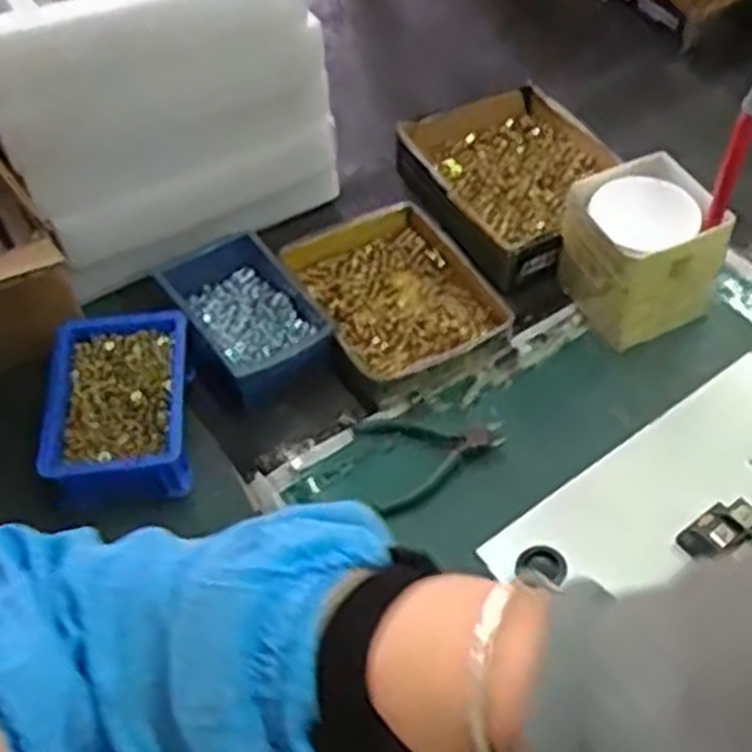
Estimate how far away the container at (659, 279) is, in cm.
80.0
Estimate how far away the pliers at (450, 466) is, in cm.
71.3
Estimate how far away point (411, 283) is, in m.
0.78
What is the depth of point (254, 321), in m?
0.73
